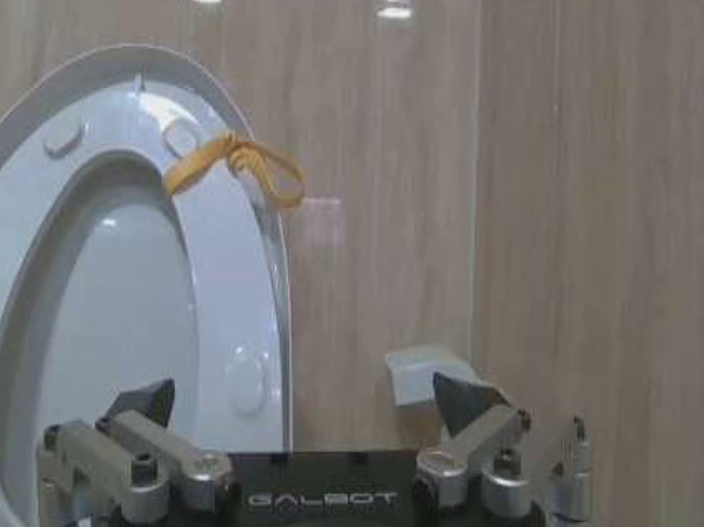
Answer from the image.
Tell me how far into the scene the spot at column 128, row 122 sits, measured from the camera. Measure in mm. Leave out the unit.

569

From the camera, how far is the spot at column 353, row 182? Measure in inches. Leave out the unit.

33.8

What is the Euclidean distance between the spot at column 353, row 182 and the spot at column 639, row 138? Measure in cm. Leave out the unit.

44.1

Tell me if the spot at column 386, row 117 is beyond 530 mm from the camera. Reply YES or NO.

YES

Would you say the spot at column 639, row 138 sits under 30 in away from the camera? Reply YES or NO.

YES

